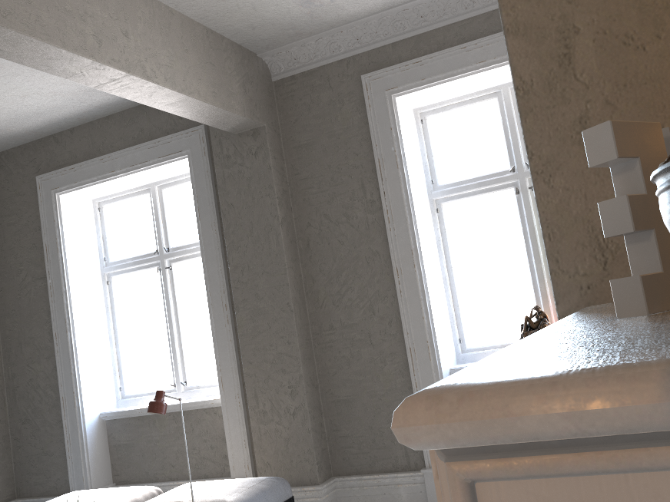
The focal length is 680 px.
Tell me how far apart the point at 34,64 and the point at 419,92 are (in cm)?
236

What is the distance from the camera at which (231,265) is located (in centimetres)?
489

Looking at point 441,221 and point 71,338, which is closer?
point 441,221

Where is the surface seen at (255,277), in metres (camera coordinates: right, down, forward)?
(-0.55, 0.18, 4.80)

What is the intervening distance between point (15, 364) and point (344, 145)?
355cm

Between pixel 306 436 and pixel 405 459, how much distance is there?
68cm

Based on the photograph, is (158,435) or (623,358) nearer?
(623,358)

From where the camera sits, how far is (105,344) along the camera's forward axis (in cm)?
605

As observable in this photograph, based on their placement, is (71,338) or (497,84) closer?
(497,84)

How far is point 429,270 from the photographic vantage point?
4555 millimetres

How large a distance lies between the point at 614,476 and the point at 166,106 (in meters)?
4.19

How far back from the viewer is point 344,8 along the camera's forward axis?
4.35m

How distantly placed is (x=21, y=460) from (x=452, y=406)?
6606 millimetres

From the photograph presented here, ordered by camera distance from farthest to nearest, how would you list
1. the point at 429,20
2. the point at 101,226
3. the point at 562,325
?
the point at 101,226
the point at 429,20
the point at 562,325

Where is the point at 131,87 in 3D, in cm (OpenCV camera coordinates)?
(-112, -90, 379)

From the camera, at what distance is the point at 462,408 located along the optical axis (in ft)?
0.76

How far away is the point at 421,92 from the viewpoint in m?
4.56

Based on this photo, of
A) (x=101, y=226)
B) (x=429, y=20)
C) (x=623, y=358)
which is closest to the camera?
(x=623, y=358)

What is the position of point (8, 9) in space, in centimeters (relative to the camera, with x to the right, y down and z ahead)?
(-139, -103, 298)

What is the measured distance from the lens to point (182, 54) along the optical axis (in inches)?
160

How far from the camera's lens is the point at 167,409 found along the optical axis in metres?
5.55

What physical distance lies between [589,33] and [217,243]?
4.47 metres

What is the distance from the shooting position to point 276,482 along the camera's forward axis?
4.18m
